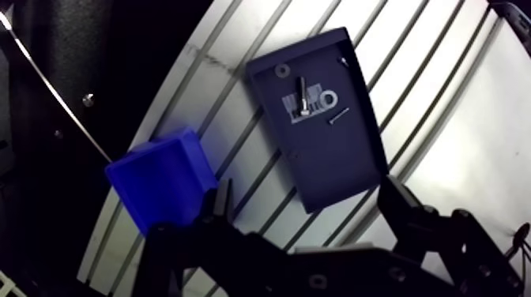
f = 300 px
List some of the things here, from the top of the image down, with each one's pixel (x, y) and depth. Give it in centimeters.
1. metal washer: [283, 70], 35.6 cm
2. metal bolt: [88, 100], 133.3 cm
3. metal bolt: [304, 106], 36.1 cm
4. dark gray tray: [335, 154], 39.2 cm
5. blue plastic bin: [167, 178], 40.3 cm

